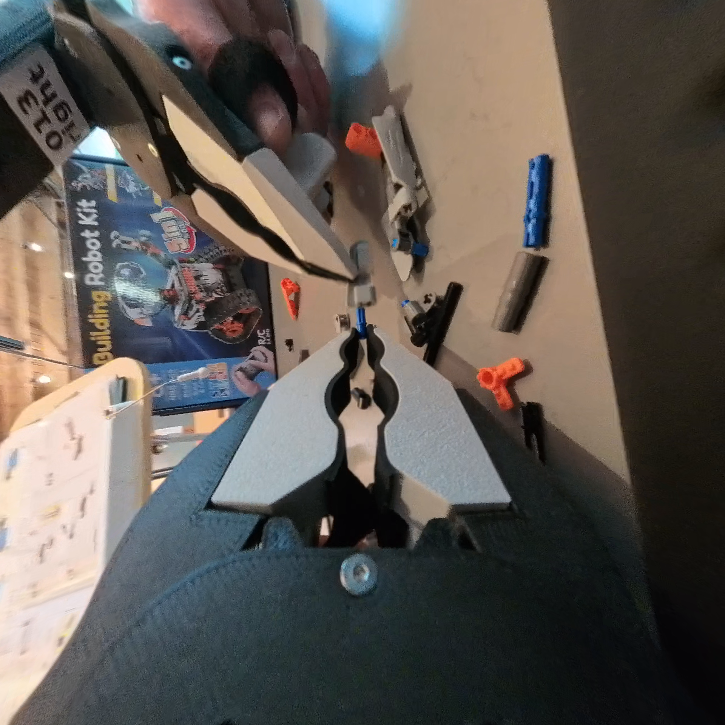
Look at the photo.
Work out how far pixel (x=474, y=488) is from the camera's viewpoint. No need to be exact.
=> 7 cm, roughly.
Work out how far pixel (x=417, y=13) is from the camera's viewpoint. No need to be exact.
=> 13 cm, roughly.
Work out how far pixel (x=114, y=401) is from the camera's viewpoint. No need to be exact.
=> 30 cm, roughly.
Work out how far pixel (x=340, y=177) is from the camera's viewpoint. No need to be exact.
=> 21 cm, roughly.
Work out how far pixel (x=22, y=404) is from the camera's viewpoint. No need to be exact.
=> 402 cm, roughly.
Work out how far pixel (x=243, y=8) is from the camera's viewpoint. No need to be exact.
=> 15 cm, roughly.
